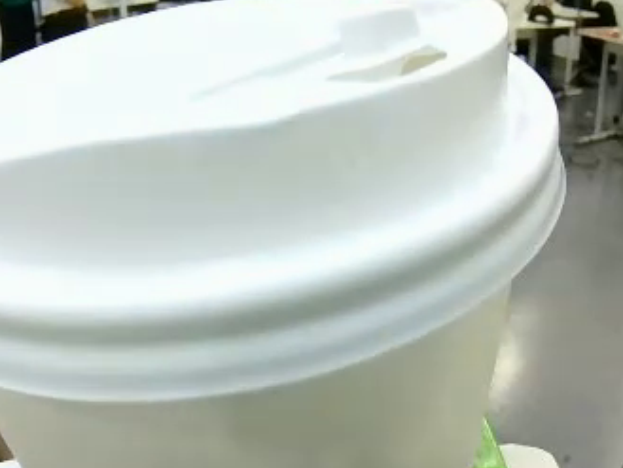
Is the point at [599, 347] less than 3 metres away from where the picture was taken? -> Yes.
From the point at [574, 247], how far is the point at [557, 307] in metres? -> 0.62 metres.
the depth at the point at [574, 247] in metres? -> 3.25 metres.
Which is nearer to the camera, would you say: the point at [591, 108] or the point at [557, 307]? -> The point at [557, 307].
